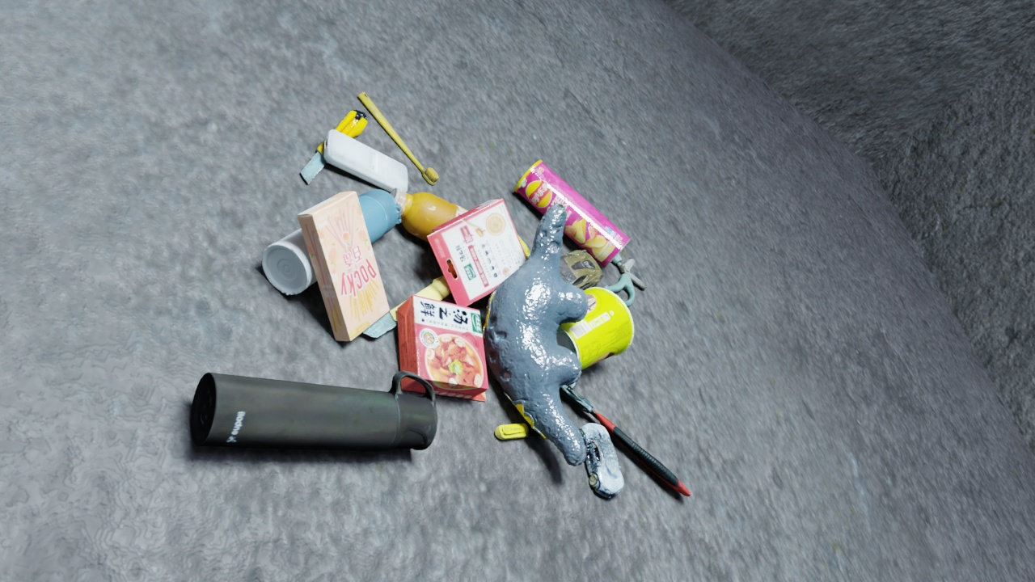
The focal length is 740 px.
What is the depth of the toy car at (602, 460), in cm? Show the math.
Edges: (590, 422), (610, 497)
Physical size across the view ≈ 10.5 cm
Apparent size = √((610 − 590)² + (497 − 422)²) = 78 px
Depth = focal length × physical size ÷ apparent size = 740 × 10.5 ÷ 78 = 99.6 cm
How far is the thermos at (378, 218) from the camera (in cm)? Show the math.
Edges: (268, 280), (393, 197)
Physical size across the view ≈ 18.9 cm
Apparent size = √((393 − 268)² + (280 − 197)²) = 150 px
Depth = focal length × physical size ÷ apparent size = 740 × 18.9 ÷ 150 = 93.2 cm
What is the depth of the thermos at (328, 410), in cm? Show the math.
Edges: (189, 410), (437, 410)
Physical size across the view ≈ 25.2 cm
Apparent size = 437 − 189 = 248 px
Depth = focal length × physical size ÷ apparent size = 740 × 25.2 ÷ 248 = 75.2 cm
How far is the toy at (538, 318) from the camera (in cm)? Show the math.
Edges: (559, 204), (558, 449)
Physical size across the view ≈ 32.7 cm
Apparent size = √((559 − 558)² + (449 − 204)²) = 245 px
Depth = focal length × physical size ÷ apparent size = 740 × 32.7 ÷ 245 = 98.8 cm
